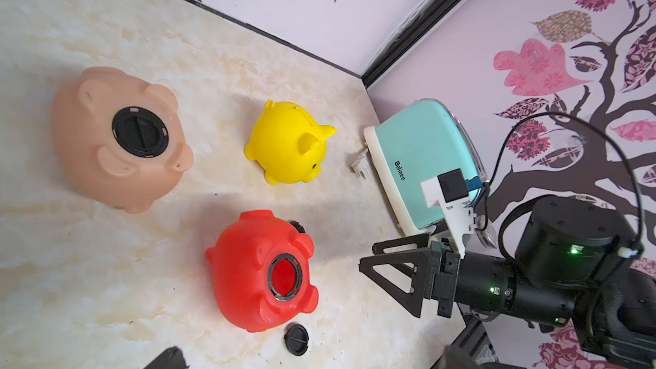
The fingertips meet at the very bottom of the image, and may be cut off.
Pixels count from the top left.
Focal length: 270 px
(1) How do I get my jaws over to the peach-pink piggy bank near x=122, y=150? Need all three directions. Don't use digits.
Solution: Left one hundred fifty-four millimetres, up twenty-six millimetres, forward one hundred sixty millimetres.
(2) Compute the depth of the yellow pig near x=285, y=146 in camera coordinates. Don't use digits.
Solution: Three hundred eighty-three millimetres.
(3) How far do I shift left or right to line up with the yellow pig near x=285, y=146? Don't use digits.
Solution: Left thirty-two millimetres.
